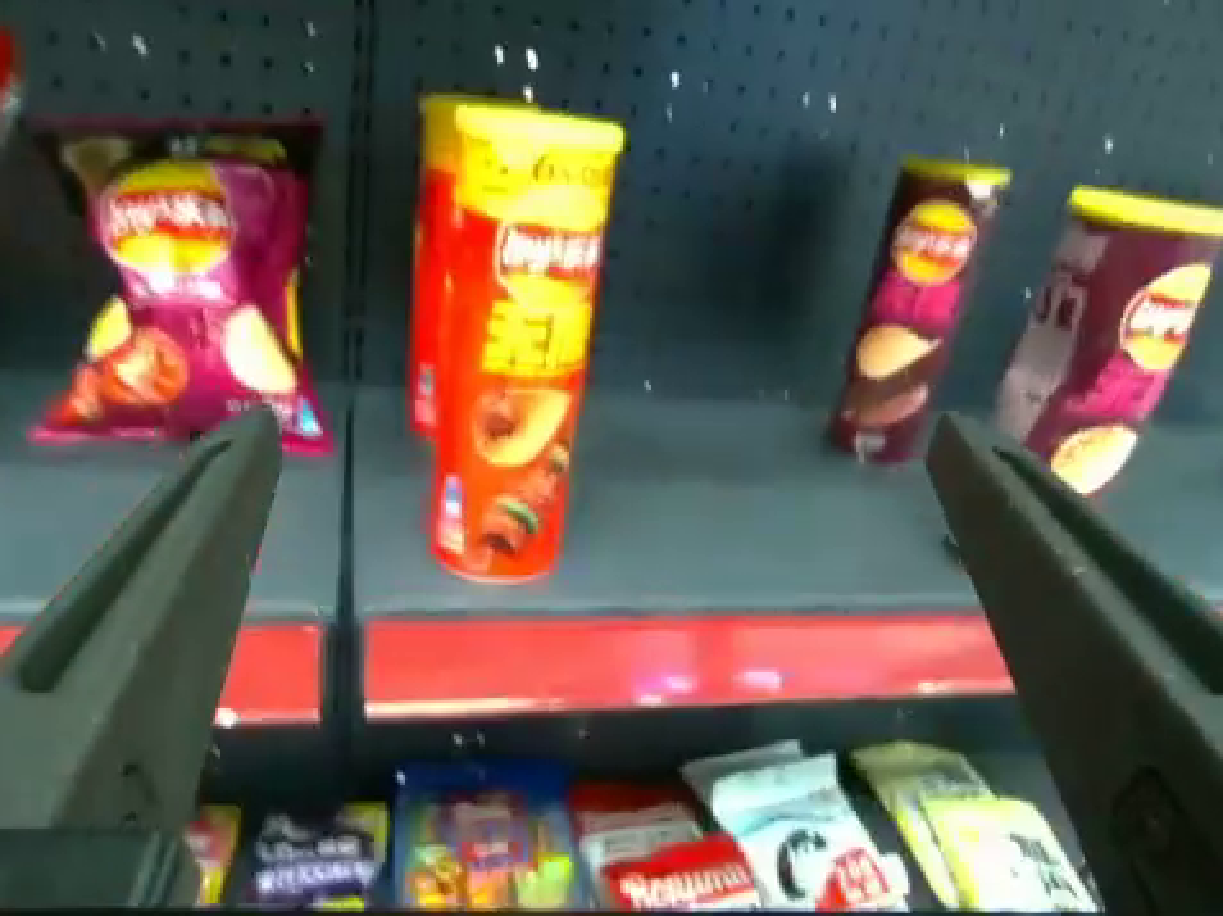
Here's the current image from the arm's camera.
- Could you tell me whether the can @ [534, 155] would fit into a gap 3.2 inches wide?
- yes
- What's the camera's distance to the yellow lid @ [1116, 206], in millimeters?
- 416 millimeters
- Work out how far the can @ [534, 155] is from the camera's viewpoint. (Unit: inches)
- 13.2 inches
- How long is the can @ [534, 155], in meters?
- 0.210 meters
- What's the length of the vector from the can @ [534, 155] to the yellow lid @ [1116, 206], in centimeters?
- 30.4 centimeters
